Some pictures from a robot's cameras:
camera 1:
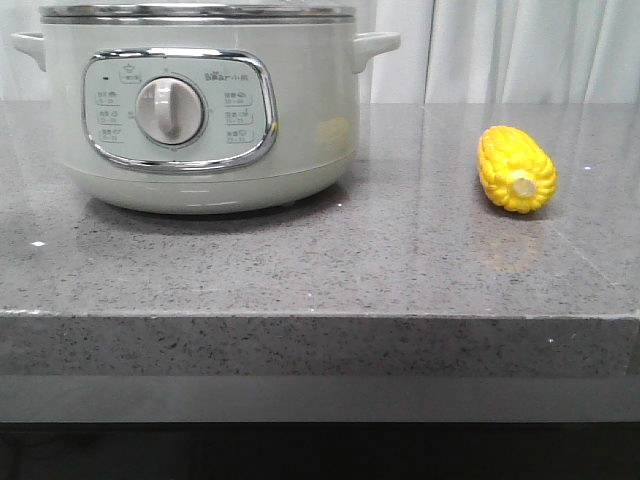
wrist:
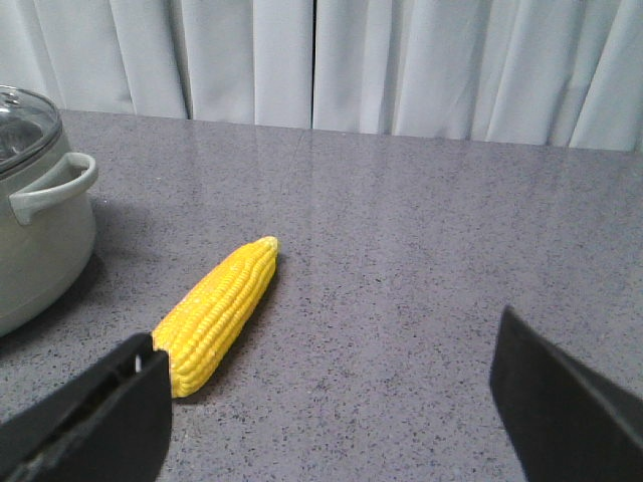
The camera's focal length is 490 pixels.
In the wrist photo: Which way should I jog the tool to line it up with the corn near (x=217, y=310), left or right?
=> left
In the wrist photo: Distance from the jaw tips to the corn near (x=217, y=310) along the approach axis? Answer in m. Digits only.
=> 0.222
